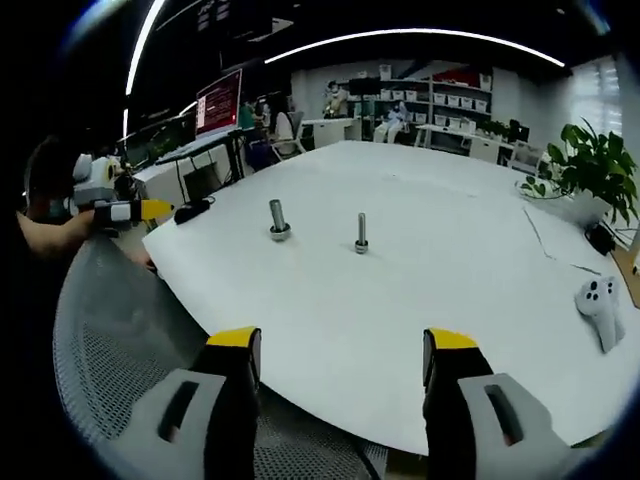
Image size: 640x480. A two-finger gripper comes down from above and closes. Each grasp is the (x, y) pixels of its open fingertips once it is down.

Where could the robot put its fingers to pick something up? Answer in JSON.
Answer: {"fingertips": [[351, 236], [372, 236]]}

